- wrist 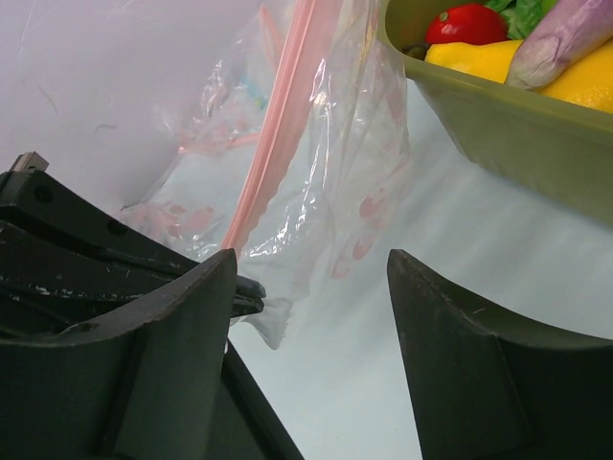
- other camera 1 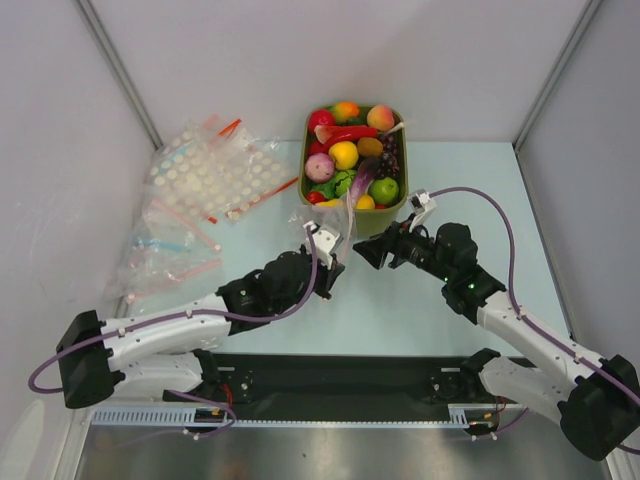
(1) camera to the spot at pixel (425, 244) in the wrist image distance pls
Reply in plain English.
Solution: The photo places the spot at pixel (425, 244) in the wrist image at a depth of 365 mm.
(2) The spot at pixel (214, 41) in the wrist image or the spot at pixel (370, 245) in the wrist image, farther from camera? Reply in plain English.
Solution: Out of the spot at pixel (214, 41) in the wrist image and the spot at pixel (370, 245) in the wrist image, the one further from the camera is the spot at pixel (214, 41) in the wrist image.
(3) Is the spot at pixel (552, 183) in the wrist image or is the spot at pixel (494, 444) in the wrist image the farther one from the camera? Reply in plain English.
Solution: Looking at the spot at pixel (552, 183) in the wrist image and the spot at pixel (494, 444) in the wrist image, the one further back is the spot at pixel (552, 183) in the wrist image.
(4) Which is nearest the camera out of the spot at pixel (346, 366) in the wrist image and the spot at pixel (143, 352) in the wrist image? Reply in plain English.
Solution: Of the spot at pixel (346, 366) in the wrist image and the spot at pixel (143, 352) in the wrist image, the one in front from the camera's view is the spot at pixel (143, 352) in the wrist image.
